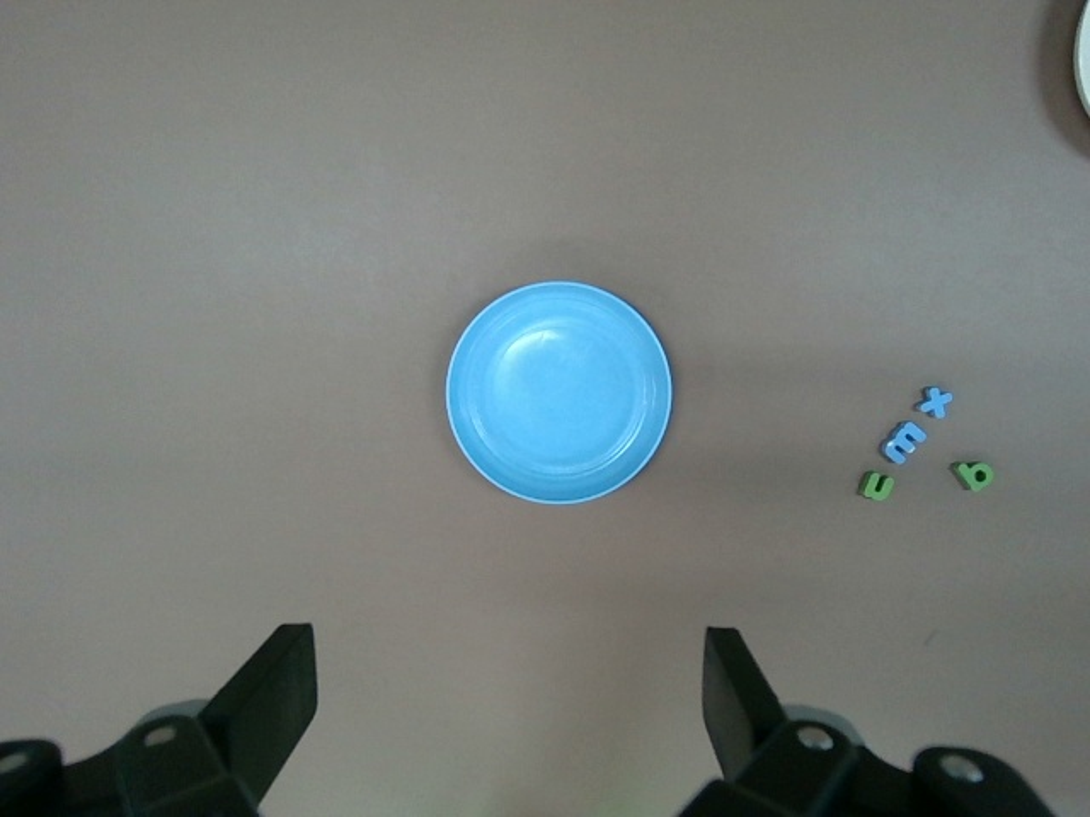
Hey, how wide's the blue plate near (561,392)? Answer in millimeters.
Answer: 201 mm
Depth to the blue plate near (561,392), please. Answer in millimeters.
Answer: 605 mm
